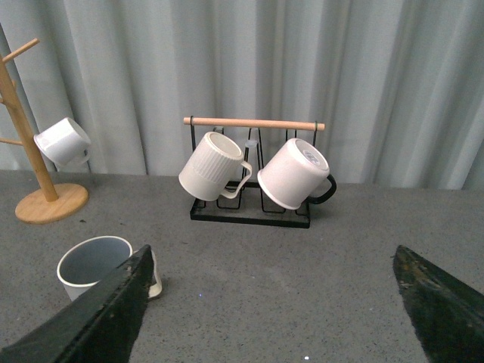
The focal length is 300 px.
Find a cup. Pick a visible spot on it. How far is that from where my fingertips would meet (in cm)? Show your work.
Where the fingertips would meet: pixel (266, 252), depth ≈ 10.0 cm
Cup: pixel (217, 156), depth ≈ 48.2 cm
Forward = object depth - fingertip depth = 48.2 - 10.0 = 38.2 cm
Right of the fingertips ≈ -4.8 cm
Down from the fingertips ≈ -6.8 cm
Distance = √(forward² + right² + down²) = √(38.2² + (-4.8)² + (-6.8)²) = 39.1 cm
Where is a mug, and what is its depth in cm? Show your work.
Position in the image: (64, 140)
Edges: (53, 125), (75, 163)
Size in pixels = √((75 - 53)² + (163 - 125)²) = 44 px
Actual size ≈ 7.8 cm
Depth = focal length · actual size / size in pixels = 300 · 7.8 / 44 = 53.2 cm
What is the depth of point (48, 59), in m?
0.59
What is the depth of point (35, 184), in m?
0.69
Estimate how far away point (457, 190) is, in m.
0.68
